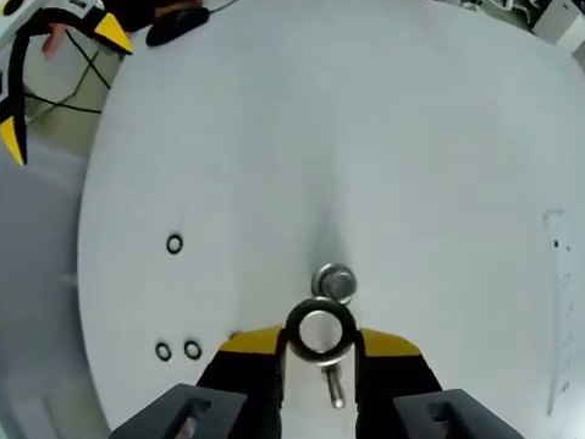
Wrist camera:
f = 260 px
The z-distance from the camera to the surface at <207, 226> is twenty-three centimetres.
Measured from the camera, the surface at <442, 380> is eighteen centimetres away.
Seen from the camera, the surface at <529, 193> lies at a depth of twenty-one centimetres.
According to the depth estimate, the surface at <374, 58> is twenty-seven centimetres from the camera.
